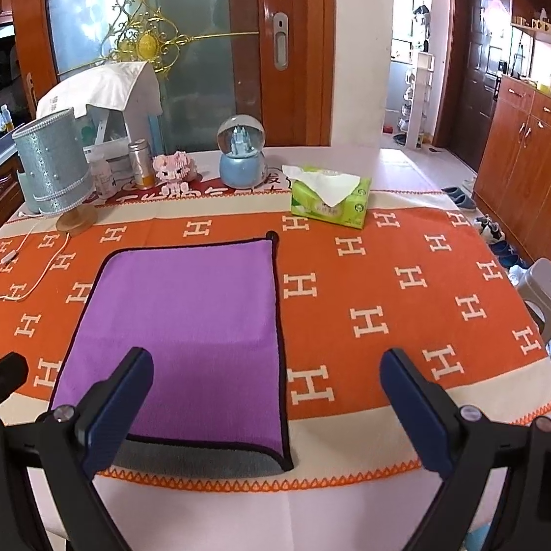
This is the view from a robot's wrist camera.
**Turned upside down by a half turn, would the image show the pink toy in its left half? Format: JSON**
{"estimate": "no"}

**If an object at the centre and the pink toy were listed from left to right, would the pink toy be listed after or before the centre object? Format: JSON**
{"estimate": "before"}

